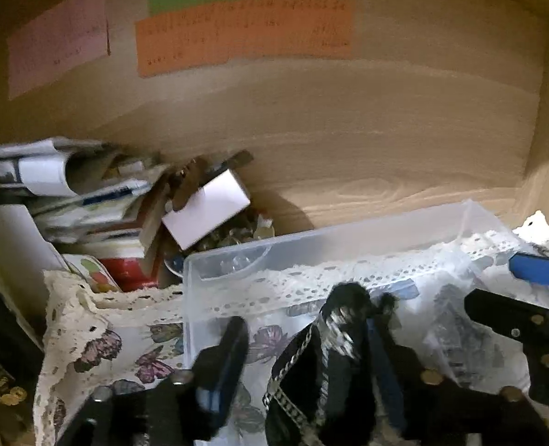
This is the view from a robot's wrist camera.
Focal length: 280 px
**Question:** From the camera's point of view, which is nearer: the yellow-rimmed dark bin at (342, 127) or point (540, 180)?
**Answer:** No yellow-rimmed dark bin in view, so I can't say.

